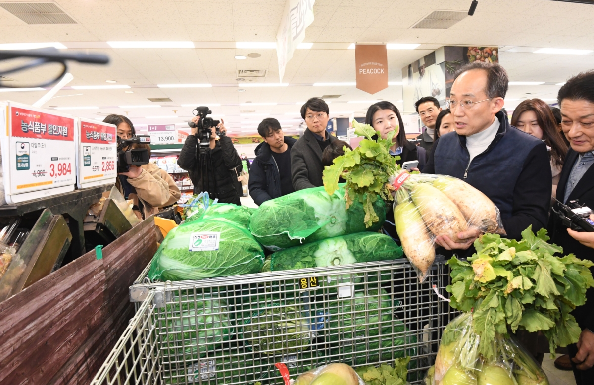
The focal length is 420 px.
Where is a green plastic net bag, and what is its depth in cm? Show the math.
Pixel: (309, 218)
Edge pixels: (249, 224), (385, 209)
Apparent size = sqrt((385 - 249)^2 + (224 - 209)^2) = 137 px
Physical size ≈ 47.5 cm
Distance from the camera = focal length * physical size / apparent size = 420 * 47.5 / 137 = 145.6 cm
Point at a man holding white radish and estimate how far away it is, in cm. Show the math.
Pixel: (491, 154)
Edge pixels: (466, 65), (516, 238)
Apparent size = sqrt((516 - 466)^2 + (238 - 65)^2) = 180 px
Physical size ≈ 64.3 cm
Distance from the camera = focal length * physical size / apparent size = 420 * 64.3 / 180 = 150.0 cm
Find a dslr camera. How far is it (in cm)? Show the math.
Pixel: (204, 125)
Edge pixels: (200, 106), (208, 144)
Apparent size = sqrt((208 - 200)^2 + (144 - 106)^2) = 39 px
Physical size ≈ 27.8 cm
Distance from the camera = focal length * physical size / apparent size = 420 * 27.8 / 39 = 299.4 cm
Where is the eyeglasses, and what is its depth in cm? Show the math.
Pixel: (463, 103)
Edge pixels: (445, 105), (492, 98)
Apparent size = sqrt((492 - 445)^2 + (105 - 98)^2) = 48 px
Physical size ≈ 17.1 cm
Distance from the camera = focal length * physical size / apparent size = 420 * 17.1 / 48 = 149.6 cm
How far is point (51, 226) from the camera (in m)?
1.01
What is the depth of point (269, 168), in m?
2.98
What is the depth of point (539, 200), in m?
1.43
